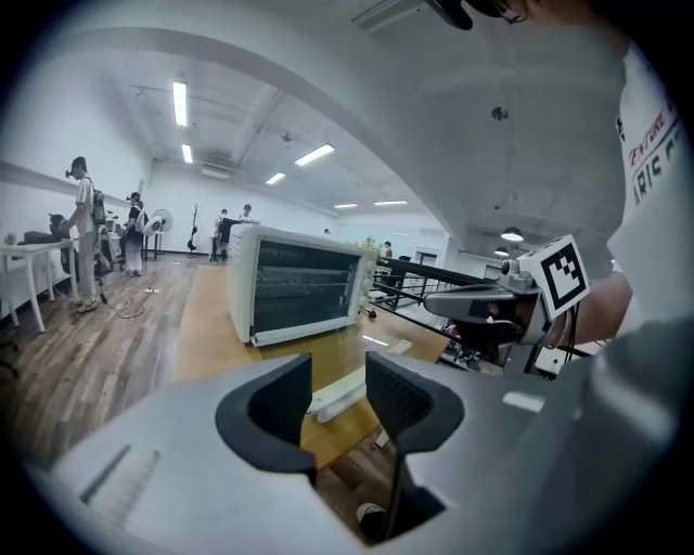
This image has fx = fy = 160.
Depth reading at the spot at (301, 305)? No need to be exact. Maybe 17 inches.
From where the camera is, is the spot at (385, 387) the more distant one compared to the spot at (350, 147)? No
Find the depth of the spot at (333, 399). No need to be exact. Approximately 8 inches.
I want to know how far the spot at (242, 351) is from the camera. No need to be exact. Close to 12 inches.
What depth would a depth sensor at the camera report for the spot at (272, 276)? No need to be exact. I'd estimate 14 inches.
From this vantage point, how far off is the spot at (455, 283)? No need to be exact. Depth: 36 inches.
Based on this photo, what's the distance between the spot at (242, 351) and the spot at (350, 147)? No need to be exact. My estimate is 174 inches.
